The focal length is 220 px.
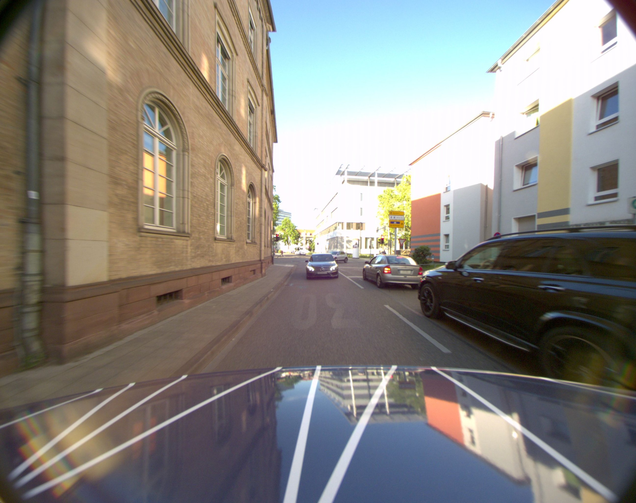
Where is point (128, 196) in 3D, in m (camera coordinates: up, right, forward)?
(0.99, -3.28, 3.83)

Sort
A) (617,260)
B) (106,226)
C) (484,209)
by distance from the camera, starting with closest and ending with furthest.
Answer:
(617,260) → (106,226) → (484,209)

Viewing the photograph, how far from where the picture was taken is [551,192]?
32.8 ft

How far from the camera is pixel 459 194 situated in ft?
64.3

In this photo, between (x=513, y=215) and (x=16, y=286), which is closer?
(x=16, y=286)

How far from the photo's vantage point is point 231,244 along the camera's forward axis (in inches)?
315

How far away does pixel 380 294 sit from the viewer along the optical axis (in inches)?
335

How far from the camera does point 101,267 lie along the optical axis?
3.38 metres

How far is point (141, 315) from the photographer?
13.3 feet

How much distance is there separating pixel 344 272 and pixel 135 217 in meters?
14.1

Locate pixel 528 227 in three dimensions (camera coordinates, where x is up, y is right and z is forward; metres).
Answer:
(1.34, 10.61, 11.33)

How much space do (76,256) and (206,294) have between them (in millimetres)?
3533

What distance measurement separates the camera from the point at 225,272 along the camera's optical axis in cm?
753

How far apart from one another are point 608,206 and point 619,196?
43 cm

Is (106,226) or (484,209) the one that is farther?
(484,209)

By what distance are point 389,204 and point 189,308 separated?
4056 cm

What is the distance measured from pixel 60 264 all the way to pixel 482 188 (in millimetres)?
22146

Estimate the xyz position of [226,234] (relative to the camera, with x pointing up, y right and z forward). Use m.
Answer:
(0.69, -3.38, 8.12)

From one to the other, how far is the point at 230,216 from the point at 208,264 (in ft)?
7.43

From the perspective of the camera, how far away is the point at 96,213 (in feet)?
10.6

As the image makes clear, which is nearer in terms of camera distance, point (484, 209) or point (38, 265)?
point (38, 265)

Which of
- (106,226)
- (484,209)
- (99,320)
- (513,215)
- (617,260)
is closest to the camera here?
(617,260)

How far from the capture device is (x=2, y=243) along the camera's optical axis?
2542 mm
